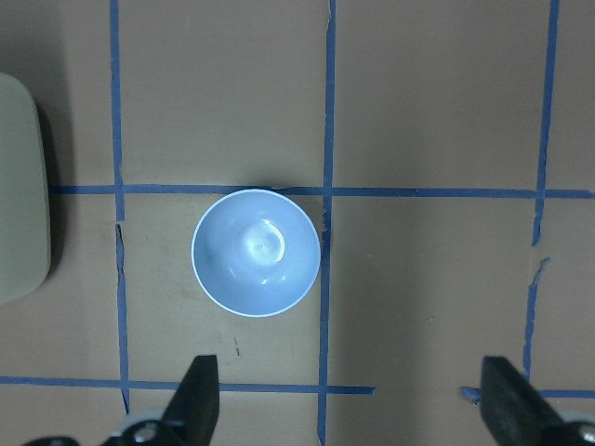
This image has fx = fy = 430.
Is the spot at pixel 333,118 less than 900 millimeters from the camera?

yes

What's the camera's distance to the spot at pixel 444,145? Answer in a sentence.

That's 485 millimeters.

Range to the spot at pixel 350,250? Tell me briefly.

About 504 millimeters from the camera.

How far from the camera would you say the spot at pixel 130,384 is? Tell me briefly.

534 millimeters, roughly.

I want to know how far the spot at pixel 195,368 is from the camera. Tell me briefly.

Close to 136 millimeters.

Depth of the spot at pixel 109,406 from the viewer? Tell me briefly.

Estimated at 538 millimeters.

